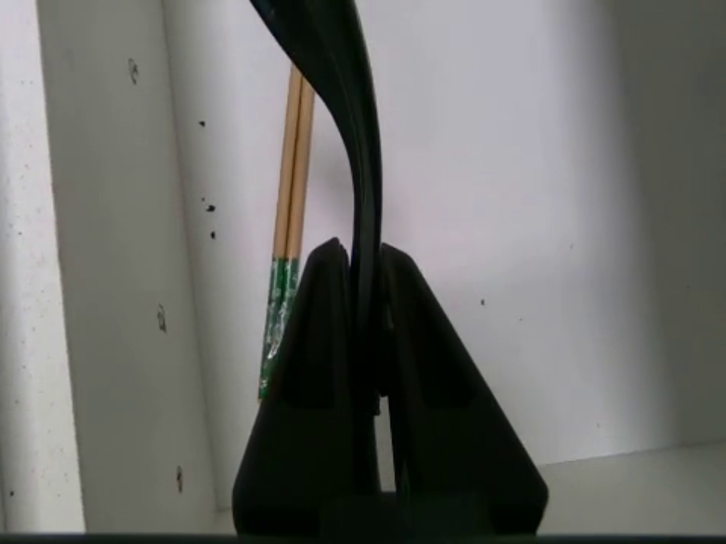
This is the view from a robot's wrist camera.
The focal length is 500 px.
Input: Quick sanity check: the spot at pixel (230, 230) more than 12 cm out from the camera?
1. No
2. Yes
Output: 2. Yes
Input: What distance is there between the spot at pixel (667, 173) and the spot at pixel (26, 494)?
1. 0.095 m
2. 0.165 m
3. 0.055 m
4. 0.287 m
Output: 4. 0.287 m
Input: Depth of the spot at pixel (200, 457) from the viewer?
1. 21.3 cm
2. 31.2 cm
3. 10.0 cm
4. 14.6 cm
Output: 1. 21.3 cm
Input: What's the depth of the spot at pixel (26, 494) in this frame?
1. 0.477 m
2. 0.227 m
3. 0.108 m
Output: 3. 0.108 m
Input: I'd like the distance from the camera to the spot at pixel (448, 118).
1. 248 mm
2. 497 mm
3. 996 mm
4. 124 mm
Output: 1. 248 mm
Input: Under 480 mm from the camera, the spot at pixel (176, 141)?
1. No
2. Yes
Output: 2. Yes
